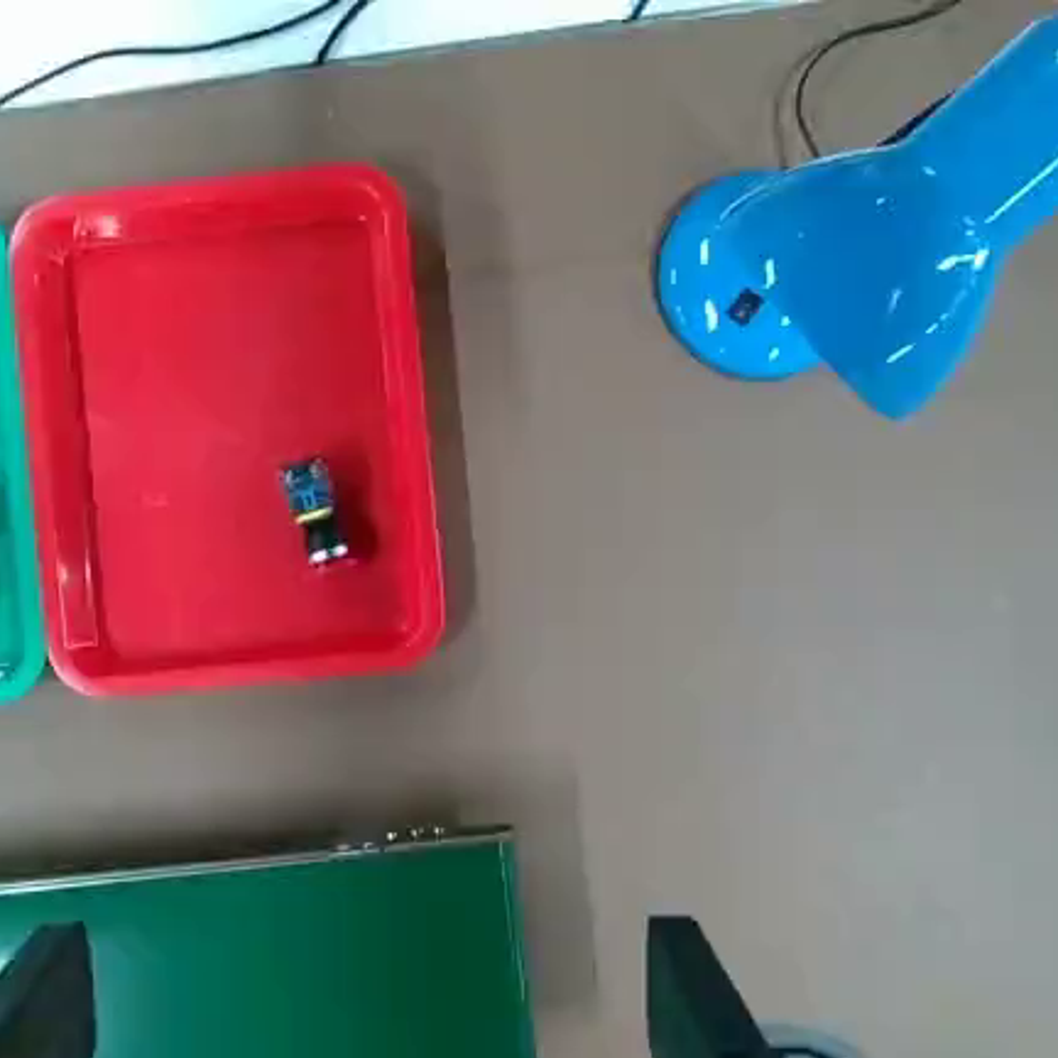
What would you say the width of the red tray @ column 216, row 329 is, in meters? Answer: 0.261 m
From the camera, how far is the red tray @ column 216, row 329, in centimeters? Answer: 64.6 cm
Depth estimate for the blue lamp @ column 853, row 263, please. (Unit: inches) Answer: 13.3 in
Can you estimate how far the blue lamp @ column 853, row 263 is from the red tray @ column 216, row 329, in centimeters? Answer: 43.3 cm
